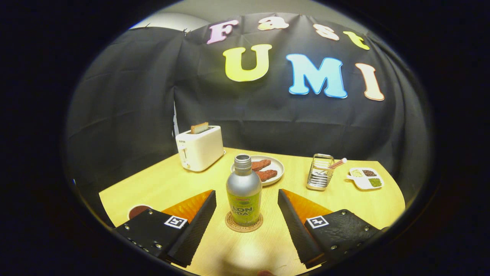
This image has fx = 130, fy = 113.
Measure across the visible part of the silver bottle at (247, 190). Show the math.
Physical size ≈ 5.5 cm
Edge pixels: (226, 190), (261, 190)
Size in pixels = 261 - 226 = 35 px
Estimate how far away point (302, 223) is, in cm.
6.8
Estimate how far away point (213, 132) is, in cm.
54.3
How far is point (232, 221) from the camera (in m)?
0.24
